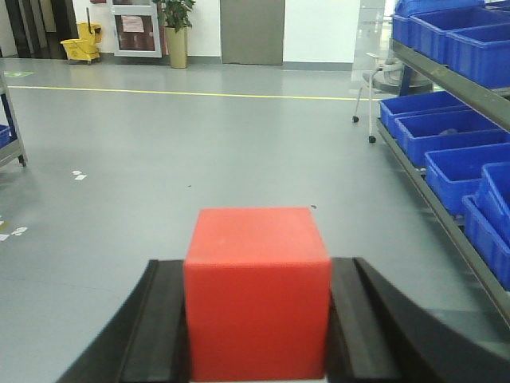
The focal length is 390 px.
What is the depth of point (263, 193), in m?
2.223
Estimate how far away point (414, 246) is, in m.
1.786
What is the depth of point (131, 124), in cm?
327.6
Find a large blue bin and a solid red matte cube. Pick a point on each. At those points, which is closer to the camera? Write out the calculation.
Large blue bin: pixel (454, 169), depth ≈ 183.7 cm
Solid red matte cube: pixel (257, 263), depth ≈ 8.7 cm
Compare the depths: 8.7 < 183.7
Answer: solid red matte cube
